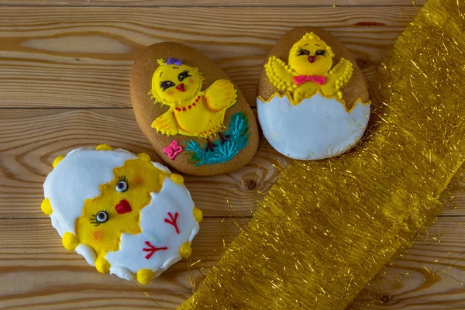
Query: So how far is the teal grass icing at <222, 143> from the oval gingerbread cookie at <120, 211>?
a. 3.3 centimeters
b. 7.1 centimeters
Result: b
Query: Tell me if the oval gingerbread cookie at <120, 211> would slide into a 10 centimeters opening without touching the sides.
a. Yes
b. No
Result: a
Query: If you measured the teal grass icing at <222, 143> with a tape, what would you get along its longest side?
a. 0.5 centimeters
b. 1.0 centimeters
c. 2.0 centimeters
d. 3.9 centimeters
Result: d
